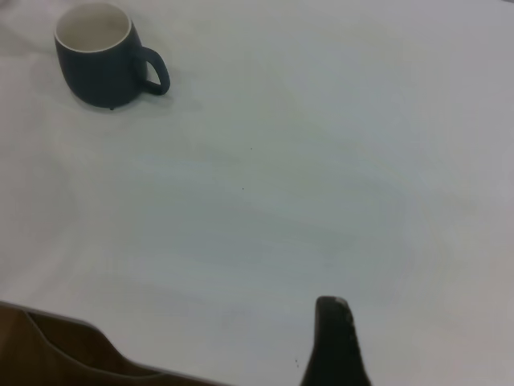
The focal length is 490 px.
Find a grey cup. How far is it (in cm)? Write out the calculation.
Pixel: (100, 60)
Opposite edges: (60, 67), (140, 44)
Span in the image = √((140 - 60)² + (67 - 44)²) = 83 px
True span ≈ 9.2 cm
Depth = focal length × true span / span in the image = 490 × 9.2 / 83 = 54.3 cm
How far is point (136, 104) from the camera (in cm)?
58.4
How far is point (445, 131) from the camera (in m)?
0.574
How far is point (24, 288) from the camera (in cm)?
47.3
